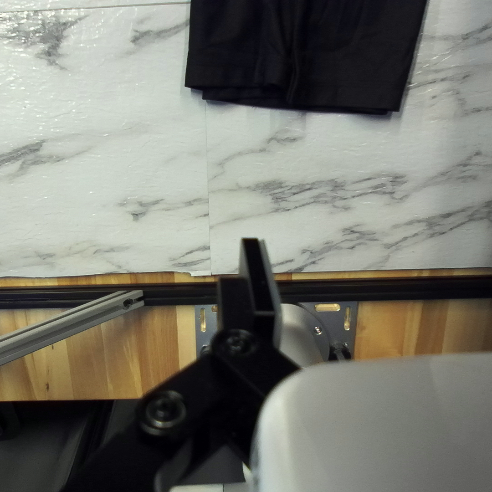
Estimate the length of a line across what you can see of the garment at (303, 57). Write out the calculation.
Actual span ≈ 20.8 cm
Endpoints: (187, 57), (412, 57)
Span in the image = 412 - 187 = 225 px
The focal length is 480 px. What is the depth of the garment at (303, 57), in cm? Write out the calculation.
Distance = focal length × actual span / span in the image = 480 × 20.8 / 225 = 44.4 cm
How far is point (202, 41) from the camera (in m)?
0.444
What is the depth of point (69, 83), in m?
0.476
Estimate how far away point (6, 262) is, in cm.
54.2
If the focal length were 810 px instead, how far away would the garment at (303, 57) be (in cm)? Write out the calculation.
Distance = focal length × actual span / span in the image = 810 × 20.8 / 225 = 74.9 cm
